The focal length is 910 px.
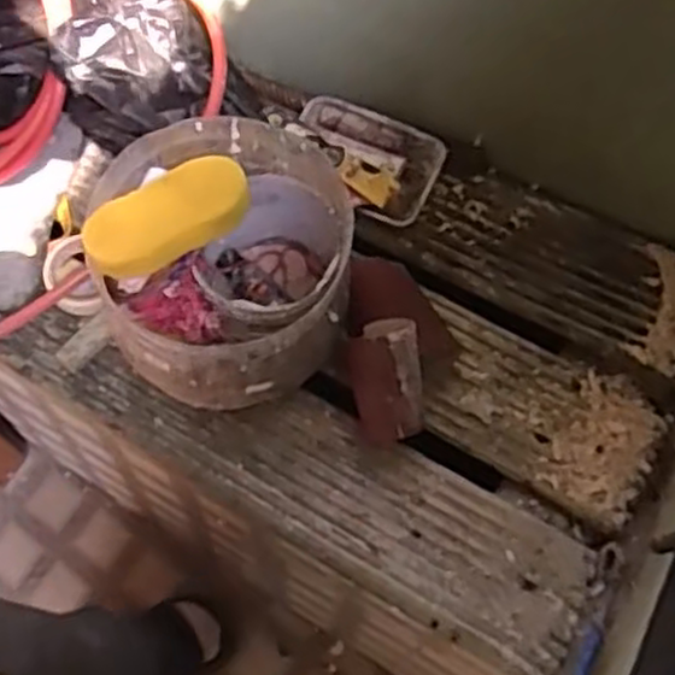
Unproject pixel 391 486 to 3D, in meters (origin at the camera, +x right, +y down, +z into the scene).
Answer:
(0.050, 0.146, 0.944)

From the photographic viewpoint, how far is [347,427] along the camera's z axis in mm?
967

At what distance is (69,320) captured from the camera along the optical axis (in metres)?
0.992

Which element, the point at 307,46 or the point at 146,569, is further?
the point at 146,569

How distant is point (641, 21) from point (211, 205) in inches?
16.37

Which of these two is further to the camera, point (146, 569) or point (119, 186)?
point (146, 569)

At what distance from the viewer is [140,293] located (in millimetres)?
844

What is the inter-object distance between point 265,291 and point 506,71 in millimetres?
343

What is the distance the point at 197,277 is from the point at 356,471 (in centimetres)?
26.4

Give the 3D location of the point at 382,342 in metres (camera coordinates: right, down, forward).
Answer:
(0.041, 0.004, 0.880)

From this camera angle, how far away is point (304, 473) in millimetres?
946

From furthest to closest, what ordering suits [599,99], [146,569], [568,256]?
[146,569] > [568,256] > [599,99]

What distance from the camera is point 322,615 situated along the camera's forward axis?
1401mm

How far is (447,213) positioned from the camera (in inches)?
41.14

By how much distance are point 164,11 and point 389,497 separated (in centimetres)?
58.9

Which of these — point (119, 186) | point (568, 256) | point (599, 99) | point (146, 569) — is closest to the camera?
point (119, 186)

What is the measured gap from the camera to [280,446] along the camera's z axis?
955 millimetres

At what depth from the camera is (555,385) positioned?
100.3 centimetres

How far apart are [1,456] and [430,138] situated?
822 millimetres

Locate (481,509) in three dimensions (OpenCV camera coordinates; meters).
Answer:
(0.139, 0.167, 0.951)

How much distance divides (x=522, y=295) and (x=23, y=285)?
1.797 ft

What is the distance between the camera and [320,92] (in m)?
1.086
